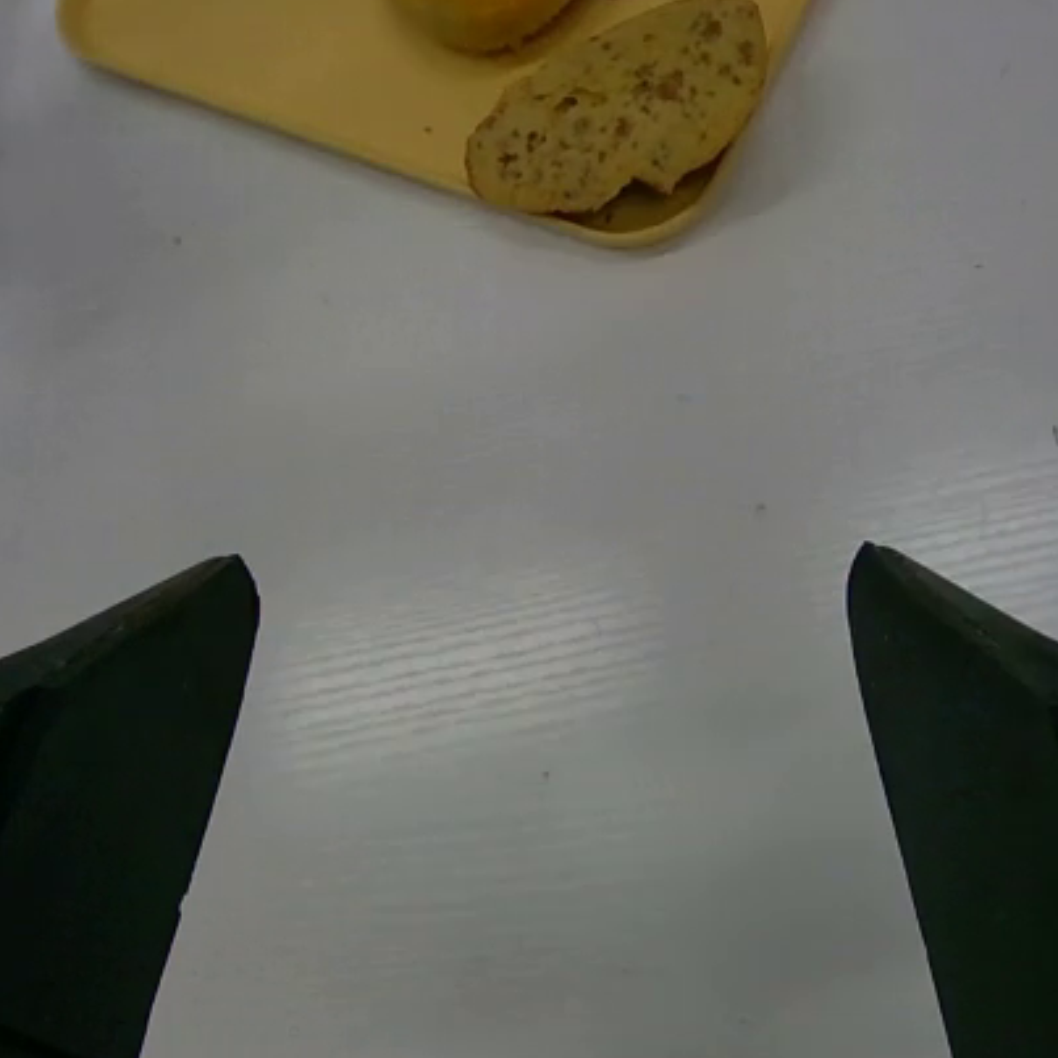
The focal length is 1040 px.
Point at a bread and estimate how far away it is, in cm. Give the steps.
Pixel: (647, 101)
Opposite edges: (474, 185), (765, 51)
Apparent size = sqrt((765 - 474)^2 + (185 - 51)^2) = 320 px
True size ≈ 10.6 cm
Distance from the camera = focal length * true size / apparent size = 1040 * 10.6 / 320 = 34.5 cm
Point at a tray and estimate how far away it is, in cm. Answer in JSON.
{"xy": [179, 3], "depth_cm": 43.5}
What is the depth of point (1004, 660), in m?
0.096
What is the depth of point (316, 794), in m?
0.337
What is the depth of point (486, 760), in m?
0.326
